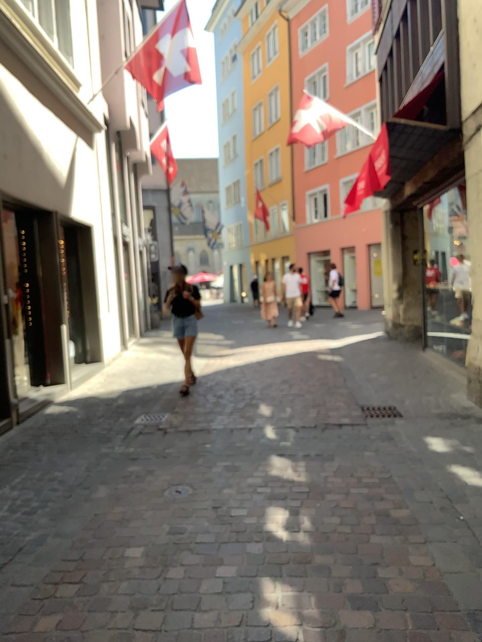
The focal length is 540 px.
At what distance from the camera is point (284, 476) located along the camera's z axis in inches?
148

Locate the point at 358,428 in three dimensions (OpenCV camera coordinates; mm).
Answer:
(1048, 984, 4879)

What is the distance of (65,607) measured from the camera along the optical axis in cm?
237

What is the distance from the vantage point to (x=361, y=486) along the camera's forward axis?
3512 mm

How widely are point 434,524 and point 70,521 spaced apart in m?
2.08

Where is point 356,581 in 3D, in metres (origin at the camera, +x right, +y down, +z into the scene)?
(0.51, 1.17, 2.42)

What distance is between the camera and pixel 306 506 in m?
3.23

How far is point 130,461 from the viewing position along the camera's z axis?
4.25 meters

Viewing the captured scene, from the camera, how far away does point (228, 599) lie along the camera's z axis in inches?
90.9

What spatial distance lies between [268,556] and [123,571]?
0.70 m

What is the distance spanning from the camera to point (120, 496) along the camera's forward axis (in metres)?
3.56

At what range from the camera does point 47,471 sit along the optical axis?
4.10m

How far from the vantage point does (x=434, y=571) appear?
2.50 m

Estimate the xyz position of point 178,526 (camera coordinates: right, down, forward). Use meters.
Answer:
(-0.36, 1.16, 3.05)
